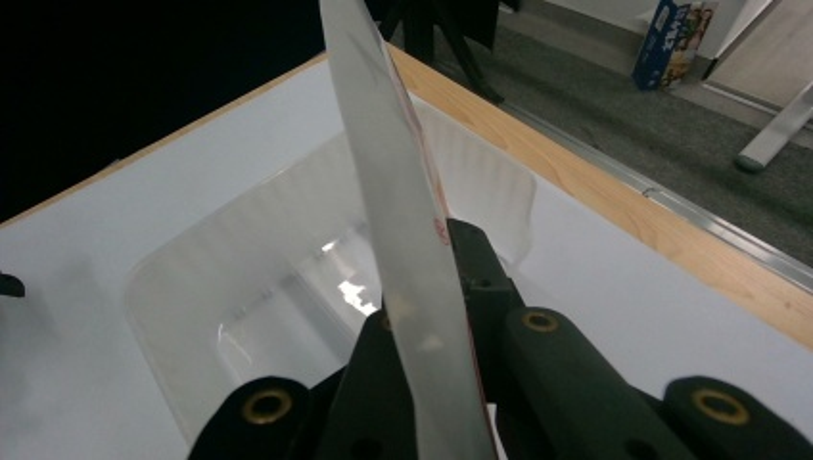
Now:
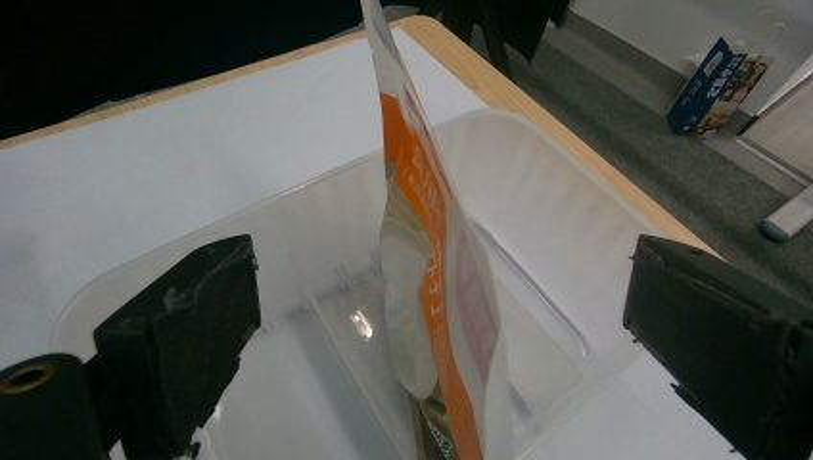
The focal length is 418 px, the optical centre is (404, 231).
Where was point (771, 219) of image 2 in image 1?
[744, 152]
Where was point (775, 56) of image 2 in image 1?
[717, 1]
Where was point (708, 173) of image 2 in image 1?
[679, 121]
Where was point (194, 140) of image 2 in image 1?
[192, 171]
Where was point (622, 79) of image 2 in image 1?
[584, 49]
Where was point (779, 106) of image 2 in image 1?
[739, 45]
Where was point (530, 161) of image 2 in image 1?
[435, 135]
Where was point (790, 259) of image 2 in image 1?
[769, 187]
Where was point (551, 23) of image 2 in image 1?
[507, 9]
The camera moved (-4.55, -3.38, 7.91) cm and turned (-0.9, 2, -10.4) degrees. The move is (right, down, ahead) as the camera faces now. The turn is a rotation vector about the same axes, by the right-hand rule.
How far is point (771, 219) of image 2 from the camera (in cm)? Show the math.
In image 1: (744, 152)
Lens distortion: small
Without the rotation = (744, 152) rotated by (0.9, -2, 10.4) degrees = (730, 207)
Parallax in x = 730 - 771 = -41 px
Pixels from centre = 730 - 404 = 326 px
Depth = (focal length · move right - pixels from centre · move ahead) / parallax = (418 · (-4.55) - 326 · 7.91) / (-41) = (-1901.9 - 2578.66) / (-41) = -4480.56 / (-41) = 109.3 cm
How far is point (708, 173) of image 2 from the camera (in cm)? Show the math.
In image 1: (679, 121)
Lens distortion: small
Without the rotation = (679, 121) rotated by (0.9, -2, 10.4) degrees = (675, 166)
Parallax in x = 675 - 708 = -33 px
Pixels from centre = 675 - 404 = 271 px
Depth = (focal length · move right - pixels from centre · move ahead) / parallax = (418 · (-4.55) - 271 · 7.91) / (-33) = (-1901.9 - 2143.61) / (-33) = -4045.51 / (-33) = 122.6 cm
